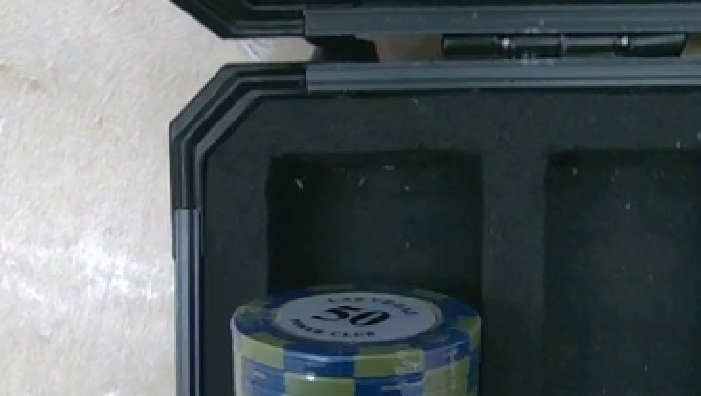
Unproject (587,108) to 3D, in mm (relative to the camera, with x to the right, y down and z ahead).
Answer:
(43, -16, 152)

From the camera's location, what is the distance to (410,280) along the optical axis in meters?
0.174

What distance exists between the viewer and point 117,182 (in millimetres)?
214

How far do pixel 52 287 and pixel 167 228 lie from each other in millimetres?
34

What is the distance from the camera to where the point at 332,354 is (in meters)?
0.115

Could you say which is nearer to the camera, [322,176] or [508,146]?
[508,146]

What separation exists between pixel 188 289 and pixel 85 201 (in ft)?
0.232

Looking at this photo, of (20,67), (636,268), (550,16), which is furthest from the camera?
(20,67)

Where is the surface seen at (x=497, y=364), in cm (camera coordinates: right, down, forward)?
(2.7, 3.1, 15.0)

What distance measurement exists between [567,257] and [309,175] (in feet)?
0.186

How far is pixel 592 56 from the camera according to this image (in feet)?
0.498

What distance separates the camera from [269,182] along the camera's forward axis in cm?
15.8

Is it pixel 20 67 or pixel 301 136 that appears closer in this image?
pixel 301 136

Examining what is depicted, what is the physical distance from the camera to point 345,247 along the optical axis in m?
0.177

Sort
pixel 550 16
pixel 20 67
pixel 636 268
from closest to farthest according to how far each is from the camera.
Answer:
pixel 550 16 → pixel 636 268 → pixel 20 67

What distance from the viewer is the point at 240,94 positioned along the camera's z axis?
0.519ft

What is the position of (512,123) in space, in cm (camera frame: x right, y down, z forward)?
(3.0, -1.3, 15.3)

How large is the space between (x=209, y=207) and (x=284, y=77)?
0.028 m

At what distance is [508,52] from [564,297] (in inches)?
2.03

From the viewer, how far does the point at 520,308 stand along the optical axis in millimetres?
150

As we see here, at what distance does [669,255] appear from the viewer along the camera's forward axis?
16.8 cm

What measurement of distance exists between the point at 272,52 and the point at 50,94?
5.8cm
